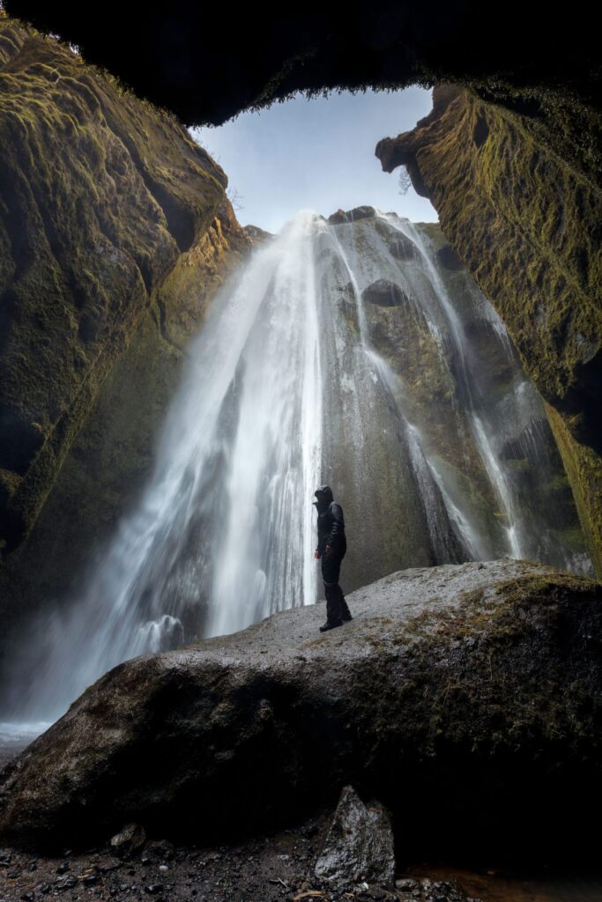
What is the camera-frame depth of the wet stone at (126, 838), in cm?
317.2
